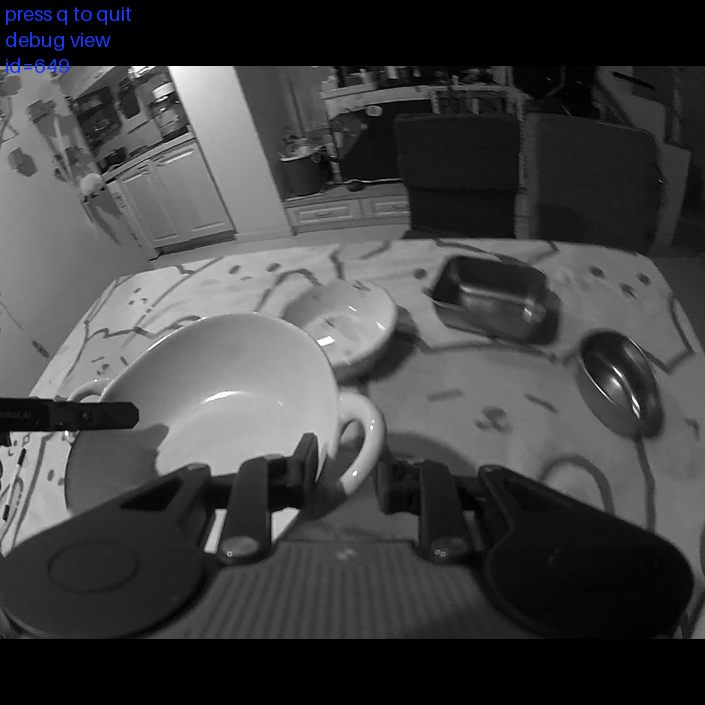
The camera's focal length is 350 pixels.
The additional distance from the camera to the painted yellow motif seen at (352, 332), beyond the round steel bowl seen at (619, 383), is 134 millimeters.
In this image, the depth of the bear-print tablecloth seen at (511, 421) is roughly 322 millimeters.
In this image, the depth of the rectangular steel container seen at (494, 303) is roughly 435 millimeters.
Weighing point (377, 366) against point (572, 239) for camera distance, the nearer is point (377, 366).
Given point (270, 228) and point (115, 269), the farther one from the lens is point (270, 228).
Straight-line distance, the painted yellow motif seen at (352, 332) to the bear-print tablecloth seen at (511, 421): 220 millimeters.
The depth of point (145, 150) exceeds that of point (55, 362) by 1597 millimeters.
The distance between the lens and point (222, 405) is 204 millimeters.
